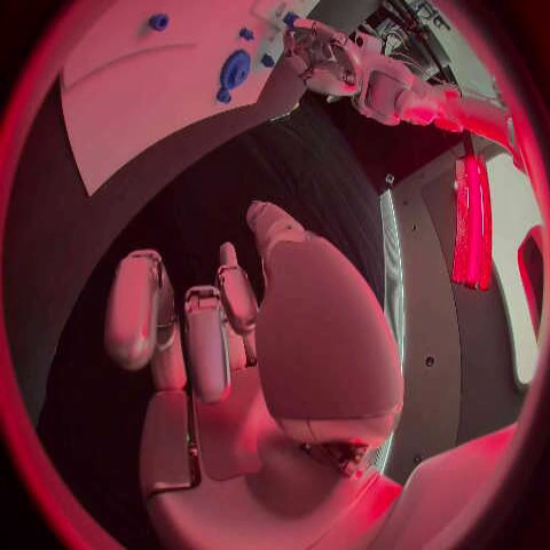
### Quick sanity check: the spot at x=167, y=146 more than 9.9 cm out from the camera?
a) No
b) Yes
b

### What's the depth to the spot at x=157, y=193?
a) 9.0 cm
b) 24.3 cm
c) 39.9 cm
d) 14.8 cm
b

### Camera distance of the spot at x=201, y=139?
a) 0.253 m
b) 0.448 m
a

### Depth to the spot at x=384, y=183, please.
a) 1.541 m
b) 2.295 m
b

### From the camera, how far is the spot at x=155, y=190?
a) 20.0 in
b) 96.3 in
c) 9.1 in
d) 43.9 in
c

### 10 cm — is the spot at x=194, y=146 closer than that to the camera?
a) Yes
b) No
b

